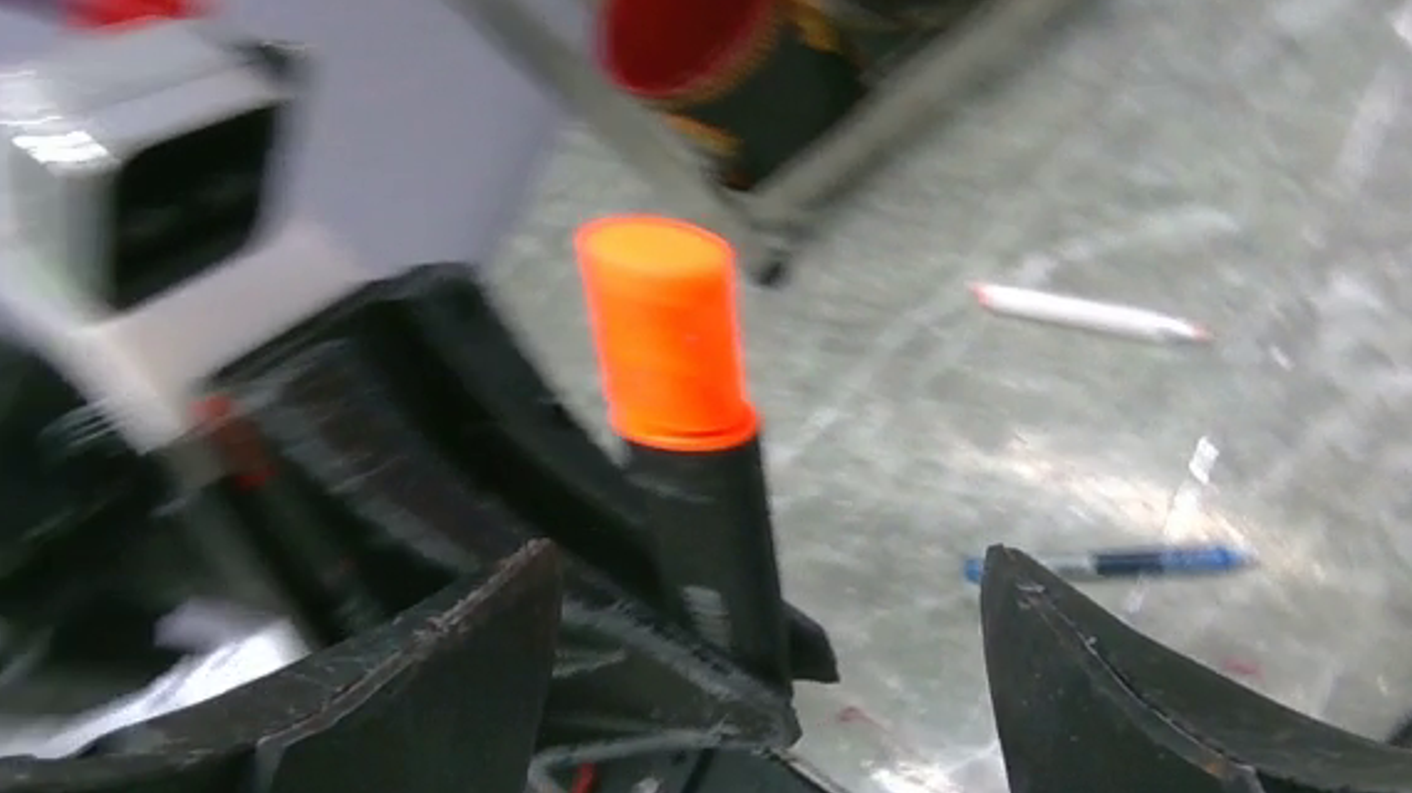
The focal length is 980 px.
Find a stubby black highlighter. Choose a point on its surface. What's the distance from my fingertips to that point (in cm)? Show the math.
Where the fingertips would meet: pixel (764, 573), depth ≈ 14.9 cm
Stubby black highlighter: pixel (657, 276), depth ≈ 14.8 cm
Forward = object depth - fingertip depth = 14.8 - 14.9 = -0.1 cm
Right of the fingertips ≈ -1.6 cm
Down from the fingertips ≈ -4.5 cm
Distance = √(forward² + right² + down²) = √((-0.1)² + (-1.6)² + (-4.5)²) = 4.8 cm
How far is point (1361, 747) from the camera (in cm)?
7.5
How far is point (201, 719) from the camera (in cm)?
8.2
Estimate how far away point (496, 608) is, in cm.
12.2
